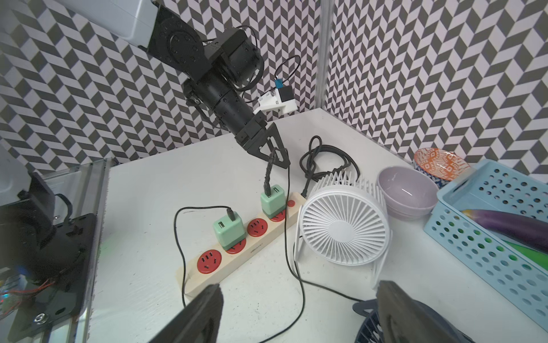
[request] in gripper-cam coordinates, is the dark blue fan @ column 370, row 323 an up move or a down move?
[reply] down
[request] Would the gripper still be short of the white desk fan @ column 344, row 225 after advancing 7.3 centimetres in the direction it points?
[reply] yes
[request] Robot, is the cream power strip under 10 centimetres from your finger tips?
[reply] no
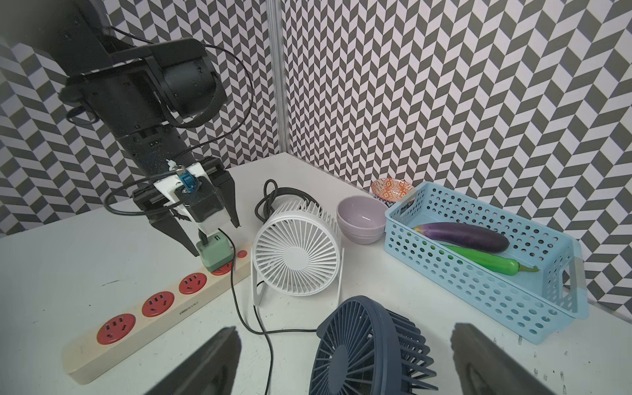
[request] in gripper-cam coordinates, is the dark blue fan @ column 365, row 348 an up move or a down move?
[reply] down
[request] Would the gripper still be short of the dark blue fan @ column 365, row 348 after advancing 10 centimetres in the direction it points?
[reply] no
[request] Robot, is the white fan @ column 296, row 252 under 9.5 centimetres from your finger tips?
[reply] no
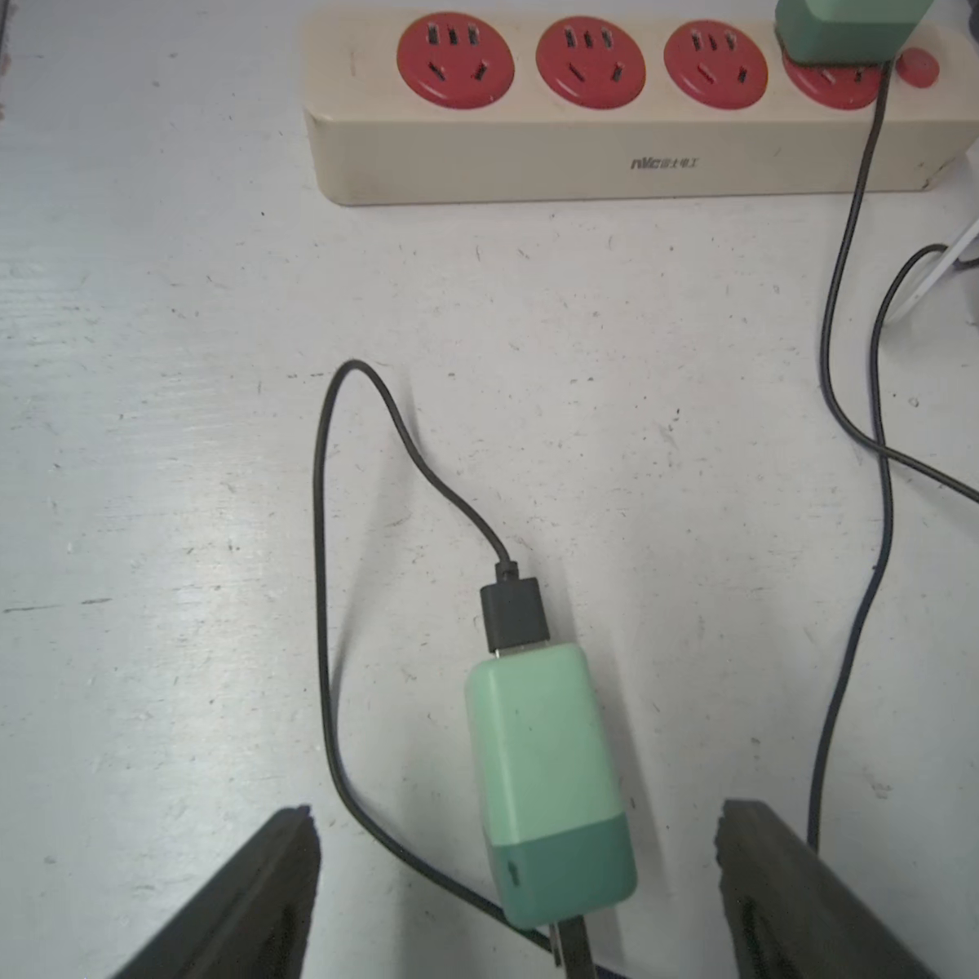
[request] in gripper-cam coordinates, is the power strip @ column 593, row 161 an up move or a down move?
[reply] up
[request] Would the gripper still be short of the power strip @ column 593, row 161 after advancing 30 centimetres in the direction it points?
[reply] no
